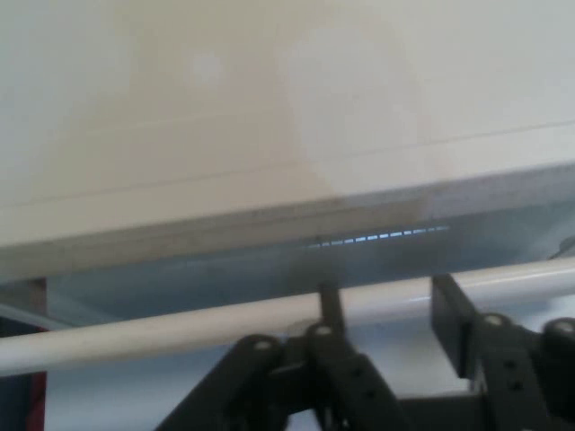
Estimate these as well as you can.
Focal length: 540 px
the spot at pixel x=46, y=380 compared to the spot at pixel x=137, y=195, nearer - the spot at pixel x=137, y=195
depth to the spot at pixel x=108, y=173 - 10.4 inches
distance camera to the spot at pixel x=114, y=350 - 9.9 inches
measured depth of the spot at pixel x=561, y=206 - 13.0 inches
